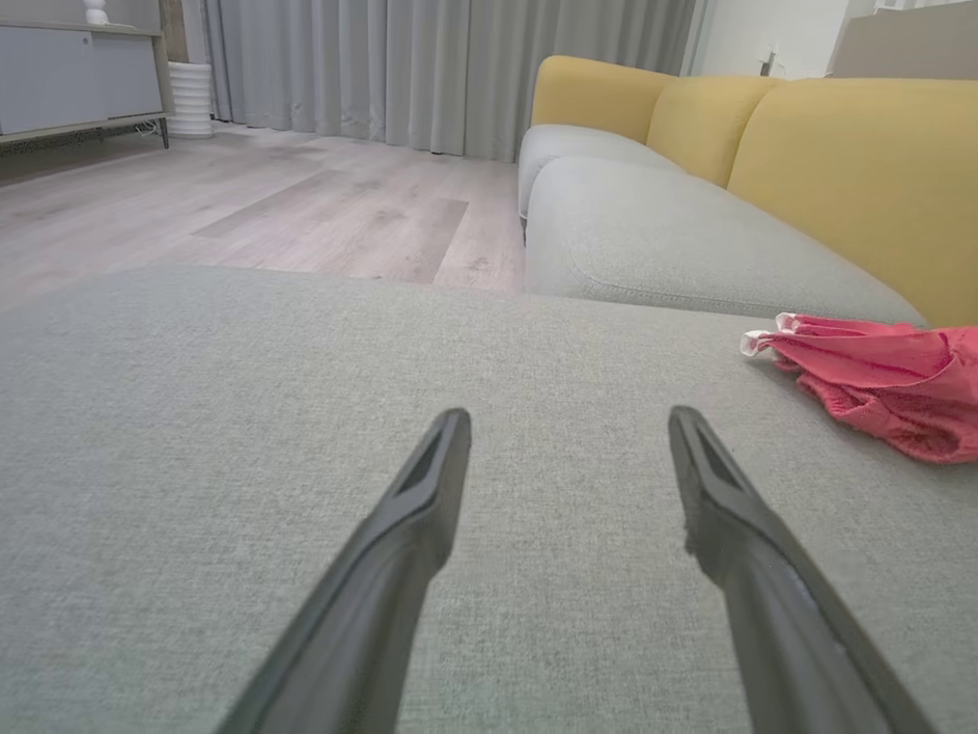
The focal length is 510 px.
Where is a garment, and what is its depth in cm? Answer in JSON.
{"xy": [928, 391], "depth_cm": 27.8}
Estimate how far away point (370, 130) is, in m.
3.41
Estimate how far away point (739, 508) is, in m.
0.08
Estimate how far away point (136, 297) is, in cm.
35.0
